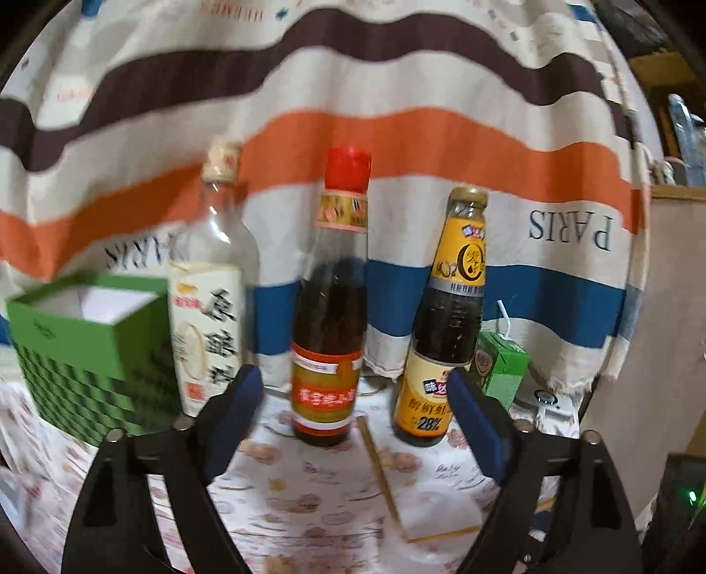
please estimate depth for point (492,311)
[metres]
approximately 0.28 m

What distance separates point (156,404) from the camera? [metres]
approximately 0.17 m

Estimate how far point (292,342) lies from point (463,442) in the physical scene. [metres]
approximately 0.21 m

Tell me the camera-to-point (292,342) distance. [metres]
approximately 0.22 m

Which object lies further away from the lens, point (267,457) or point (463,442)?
point (463,442)

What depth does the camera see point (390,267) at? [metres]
approximately 0.23 m

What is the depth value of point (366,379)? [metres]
approximately 0.32 m

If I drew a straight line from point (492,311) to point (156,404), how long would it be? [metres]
approximately 0.35 m

